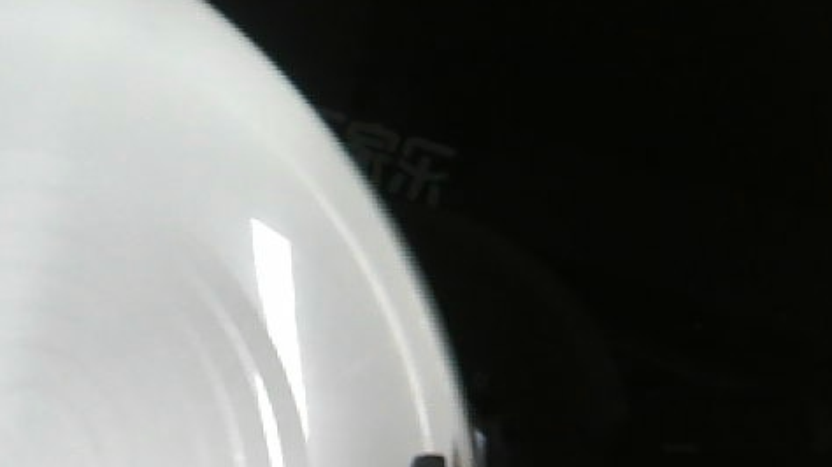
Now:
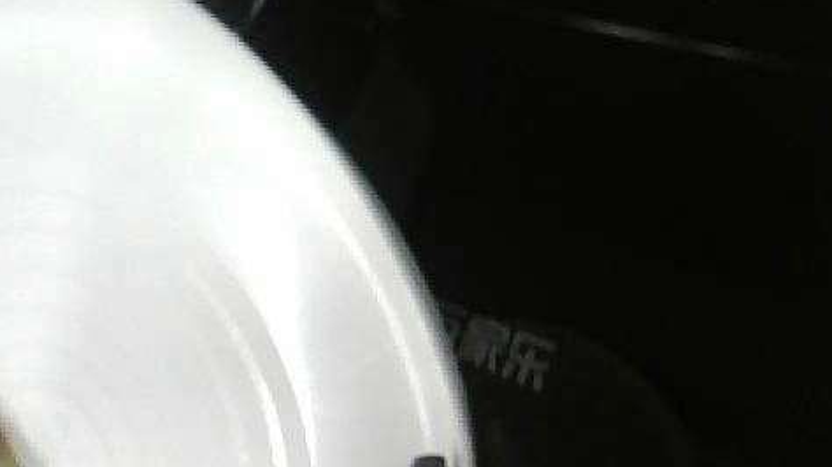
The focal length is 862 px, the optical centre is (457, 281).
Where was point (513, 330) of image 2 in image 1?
[404, 137]
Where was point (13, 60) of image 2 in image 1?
out of view
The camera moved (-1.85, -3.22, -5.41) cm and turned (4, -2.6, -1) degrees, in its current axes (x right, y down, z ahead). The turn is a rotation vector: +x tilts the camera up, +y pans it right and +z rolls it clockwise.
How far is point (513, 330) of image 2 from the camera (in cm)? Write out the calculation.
Same point in image 1: (404, 137)
Lens distortion: small
Without the rotation = (404, 137) rotated by (-4, 2.6, 1) degrees = (445, 198)
Disparity in y = 198 - 330 = -132 px
Pixels from centre = 198 - 281 = -83 px
Depth = (focal length · move down - pixels from centre · move ahead) / disparity = (862 · (-3.22) - (-83) · (-5.41)) / (-132) = (-2775.64 - 449.03) / (-132) = -3224.67 / (-132) = 24.4 cm
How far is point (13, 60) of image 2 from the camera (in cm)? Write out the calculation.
Same point in image 1: out of view, so can't triangulate
Depth by eye ≈ 13.8 cm
